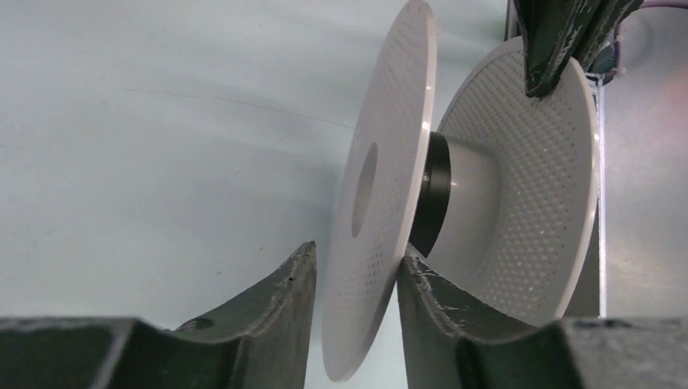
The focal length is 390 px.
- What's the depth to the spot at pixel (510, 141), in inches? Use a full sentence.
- From where the picture was taken, the spot at pixel (510, 141) is about 7.1in away.
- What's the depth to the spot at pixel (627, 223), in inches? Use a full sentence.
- From where the picture was taken, the spot at pixel (627, 223) is about 16.0in away.
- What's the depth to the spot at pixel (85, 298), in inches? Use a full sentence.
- From where the picture was taken, the spot at pixel (85, 298) is about 11.7in away.
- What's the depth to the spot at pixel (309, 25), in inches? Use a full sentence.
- From where the picture was taken, the spot at pixel (309, 25) is about 15.8in away.
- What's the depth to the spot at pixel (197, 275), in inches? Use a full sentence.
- From where the picture was taken, the spot at pixel (197, 275) is about 12.4in away.
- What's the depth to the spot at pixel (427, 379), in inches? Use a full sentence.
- From where the picture was taken, the spot at pixel (427, 379) is about 3.2in away.
